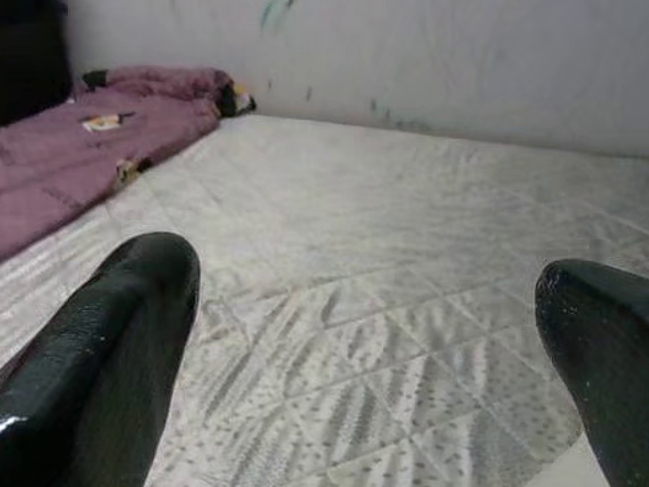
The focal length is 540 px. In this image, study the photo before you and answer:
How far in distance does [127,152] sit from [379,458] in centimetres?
91.8

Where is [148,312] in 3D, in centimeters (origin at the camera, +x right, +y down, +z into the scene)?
(-2.5, 1.0, 7.7)

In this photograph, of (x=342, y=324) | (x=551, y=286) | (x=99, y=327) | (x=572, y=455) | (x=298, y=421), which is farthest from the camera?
(x=342, y=324)

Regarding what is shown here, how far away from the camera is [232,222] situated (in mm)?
968

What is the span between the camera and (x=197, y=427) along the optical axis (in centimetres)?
56.7

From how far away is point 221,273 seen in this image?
824mm

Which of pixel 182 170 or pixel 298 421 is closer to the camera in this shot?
pixel 298 421

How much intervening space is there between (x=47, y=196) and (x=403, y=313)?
27.26 inches

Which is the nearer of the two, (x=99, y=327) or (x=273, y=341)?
(x=99, y=327)

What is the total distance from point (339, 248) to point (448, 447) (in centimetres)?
41.2

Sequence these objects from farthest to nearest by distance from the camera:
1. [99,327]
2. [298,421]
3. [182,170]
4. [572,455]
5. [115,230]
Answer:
[182,170] > [115,230] > [298,421] > [572,455] > [99,327]

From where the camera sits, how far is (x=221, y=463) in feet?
1.73

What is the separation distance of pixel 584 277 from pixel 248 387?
1.863ft

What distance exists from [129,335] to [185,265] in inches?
1.07

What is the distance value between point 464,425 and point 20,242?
74.0 cm

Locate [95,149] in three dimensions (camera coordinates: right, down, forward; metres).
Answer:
(-0.507, -0.208, 1.198)

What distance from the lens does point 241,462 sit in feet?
1.74

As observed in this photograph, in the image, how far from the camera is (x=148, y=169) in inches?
46.42

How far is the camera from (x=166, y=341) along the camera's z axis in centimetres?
8.7

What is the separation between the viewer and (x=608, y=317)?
0.08 meters

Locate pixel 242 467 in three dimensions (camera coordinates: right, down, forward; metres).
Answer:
(-0.079, 0.217, 0.525)

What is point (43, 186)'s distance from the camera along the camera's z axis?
1.03 metres

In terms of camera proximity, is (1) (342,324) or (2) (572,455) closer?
(2) (572,455)
